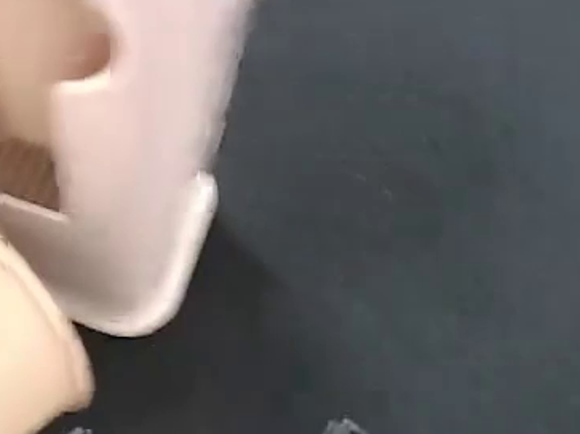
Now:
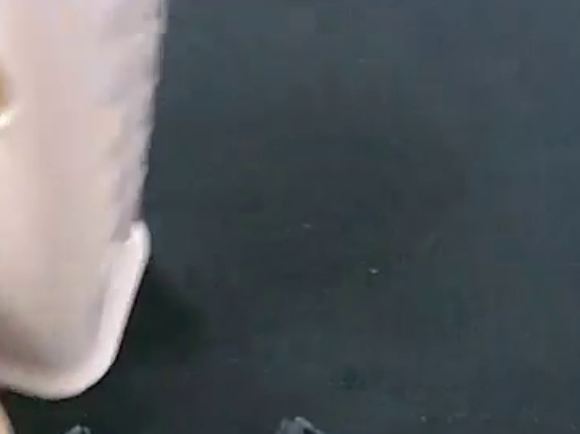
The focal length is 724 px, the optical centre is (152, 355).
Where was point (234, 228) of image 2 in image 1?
[307, 181]
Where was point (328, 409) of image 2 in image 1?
[383, 372]
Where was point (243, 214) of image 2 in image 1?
[318, 167]
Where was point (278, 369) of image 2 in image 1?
[338, 328]
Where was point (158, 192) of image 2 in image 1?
[234, 137]
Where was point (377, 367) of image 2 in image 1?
[437, 335]
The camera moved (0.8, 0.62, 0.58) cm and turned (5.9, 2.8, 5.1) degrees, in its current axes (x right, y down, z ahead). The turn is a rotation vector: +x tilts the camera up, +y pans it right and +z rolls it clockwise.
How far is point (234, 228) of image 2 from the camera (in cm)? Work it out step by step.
Same point in image 1: (307, 181)
Lens distortion: small
With the camera's turn undone = (307, 181) rotated by (-5.9, -2.8, -5.1) degrees = (255, 248)
Parallax in x = 255 - 234 = 21 px
Pixels from centre = 255 - 152 = 103 px
Depth = (focal length * move right - pixels from centre * move ahead) / parallax = (724 * 0.8 - 103 * 0.58) / 21 = (579.2 - 59.74) / 21 = 519.46 / 21 = 24.7 cm
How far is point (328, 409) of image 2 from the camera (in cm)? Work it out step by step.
Same point in image 1: (383, 372)
Lens distortion: small
With the camera's turn undone = (383, 372) rotated by (-5.9, -2.8, -5.1) degrees = (350, 427)
Parallax in x = 350 - 328 = 22 px
Pixels from centre = 350 - 152 = 198 px
Depth = (focal length * move right - pixels from centre * move ahead) / parallax = (724 * 0.8 - 198 * 0.58) / 22 = (579.2 - 114.84) / 22 = 464.36 / 22 = 21.1 cm
